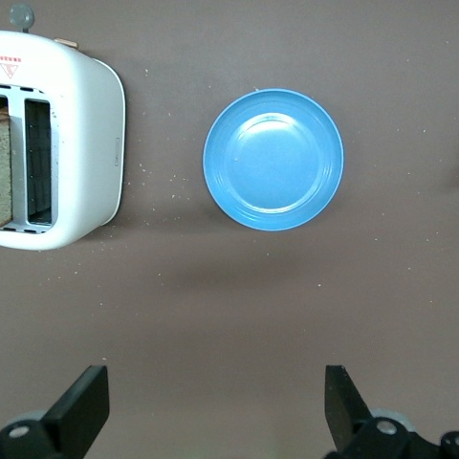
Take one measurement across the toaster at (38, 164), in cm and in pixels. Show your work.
True span ≈ 21.7 cm
Edges: (38, 35), (38, 250)
Span in pixels = 250 − 35 = 215 px
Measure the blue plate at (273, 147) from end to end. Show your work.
True span ≈ 19.7 cm
Edges: (273, 89), (273, 229)
Span in pixels = 229 − 89 = 140 px
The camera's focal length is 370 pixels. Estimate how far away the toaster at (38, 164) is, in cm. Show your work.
Distance from the camera = focal length × true span / span in pixels = 370 × 21.7 / 215 = 37.3 cm
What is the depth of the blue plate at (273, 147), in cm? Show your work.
Distance from the camera = focal length × true span / span in pixels = 370 × 19.7 / 140 = 52.1 cm
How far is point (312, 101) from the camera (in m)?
0.499
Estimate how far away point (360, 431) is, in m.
0.105
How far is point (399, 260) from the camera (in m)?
0.592
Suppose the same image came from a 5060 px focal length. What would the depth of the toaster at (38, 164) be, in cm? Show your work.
Distance from the camera = focal length × true span / span in pixels = 5060 × 21.7 / 215 = 510.7 cm
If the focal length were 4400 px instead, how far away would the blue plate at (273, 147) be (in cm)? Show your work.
Distance from the camera = focal length × true span / span in pixels = 4400 × 19.7 / 140 = 619.1 cm
